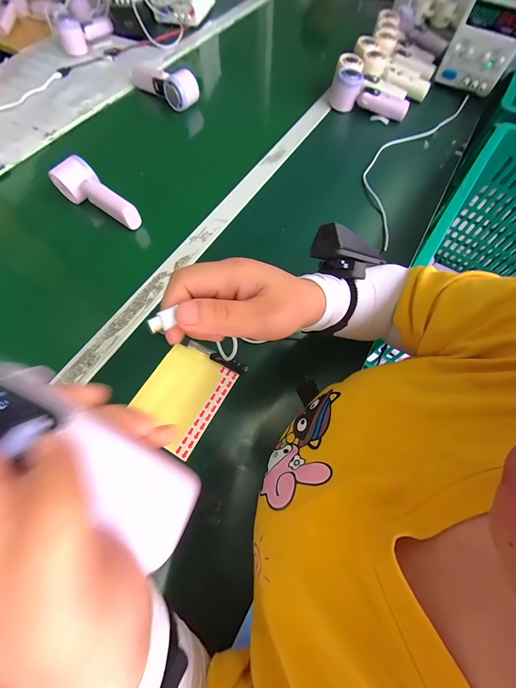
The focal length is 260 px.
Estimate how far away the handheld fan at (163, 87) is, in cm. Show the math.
Edge pixels: (135, 66), (196, 103)
Real size ~ 15.8 cm
Size in the image = sqrt((196 - 135)**2 + (103 - 66)**2) = 71 px
Distance = focal length * real size / size in the image = 260 * 15.8 / 71 = 57.9 cm
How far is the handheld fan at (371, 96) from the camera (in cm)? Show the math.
Edge pixels: (330, 90), (410, 103)
Real size ~ 18.1 cm
Size in the image = sqrt((410 - 330)**2 + (103 - 90)**2) = 81 px
Distance = focal length * real size / size in the image = 260 * 18.1 / 81 = 58.1 cm
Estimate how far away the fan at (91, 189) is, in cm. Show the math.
Edge pixels: (61, 161), (136, 230)
Real size ~ 16.8 cm
Size in the image = sqrt((136 - 61)**2 + (230 - 161)**2) = 102 px
Distance = focal length * real size / size in the image = 260 * 16.8 / 102 = 42.8 cm
